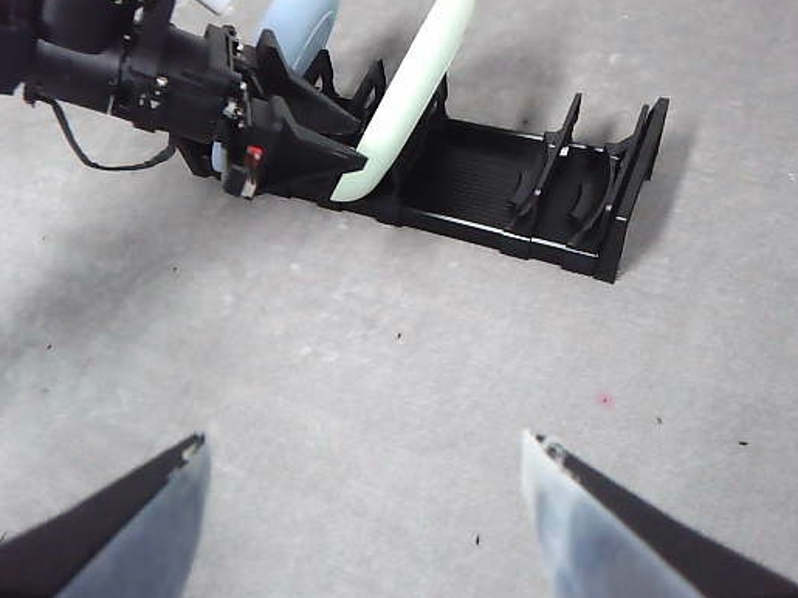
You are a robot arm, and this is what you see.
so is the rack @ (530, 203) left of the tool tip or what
nope
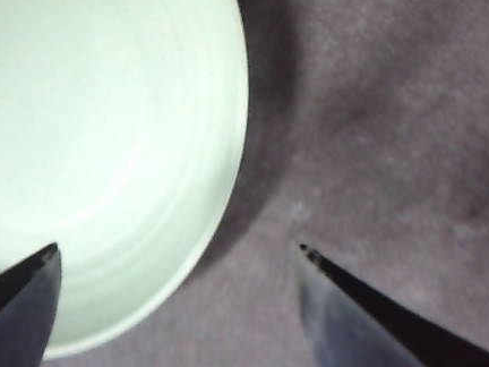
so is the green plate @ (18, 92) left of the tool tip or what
yep
